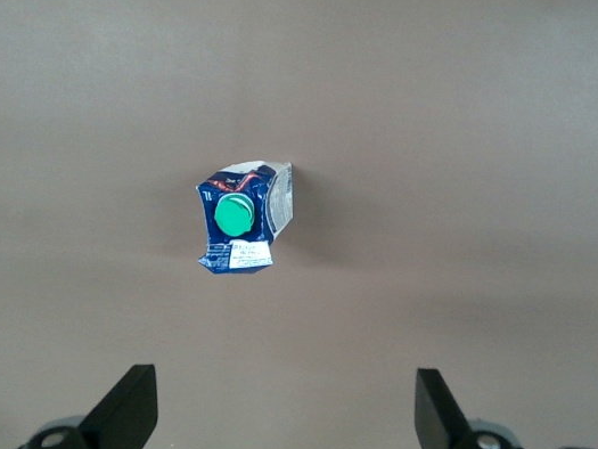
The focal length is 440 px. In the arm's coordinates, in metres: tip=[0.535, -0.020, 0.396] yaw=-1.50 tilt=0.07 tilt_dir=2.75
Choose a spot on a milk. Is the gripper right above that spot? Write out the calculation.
Milk: pixel (243, 215)
Going straight down, the gripper lands at: (318, 208)
Offset right in the image ≈ -0.055 m
Offset up in the image ≈ 0.026 m
Image right, in the arm's axes = (cos(yaw), sin(yaw)) = (cos(-1.50), sin(-1.50)) = (0.071, -0.997)
Image up, in the arm's axes = (-sin(yaw), cos(yaw)) = (0.997, 0.071)
Move = offset right × image right + offset up × image up = -0.055 × (0.071, -0.997) + 0.026 × (0.997, 0.071) = (0.022, 0.057) m
New position = tip + move = (0.535, -0.020) + (0.022, 0.057) = (0.557, 0.037) m
Length of the move = √(0.022² + 0.057²) = 0.061 m
Lined up (within 0.02 m)? 0.061 ≥ 0.02, so no
